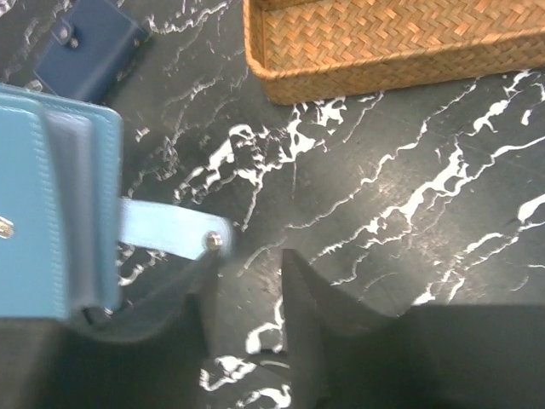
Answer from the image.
Say how far the tool tip is from the wicker basket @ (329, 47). (Unit: metres) Just the number.
0.225
Left or right: which way must the jaws travel to line up with the light blue card holder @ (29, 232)?
left
